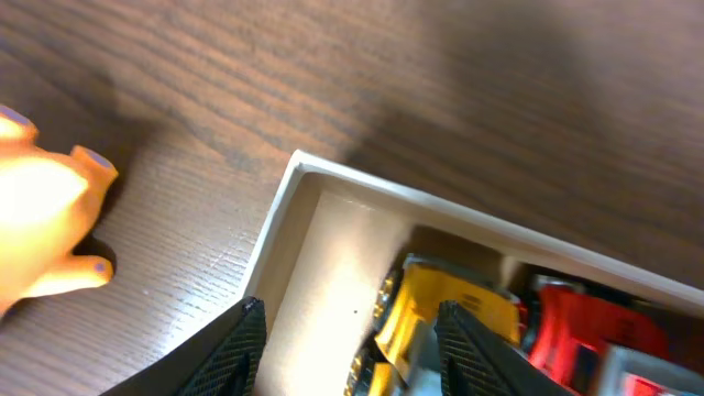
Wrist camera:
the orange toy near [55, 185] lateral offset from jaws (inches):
left by 4.8
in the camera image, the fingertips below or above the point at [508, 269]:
below
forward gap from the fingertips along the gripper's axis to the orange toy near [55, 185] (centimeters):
6.2
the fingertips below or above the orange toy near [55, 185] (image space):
below
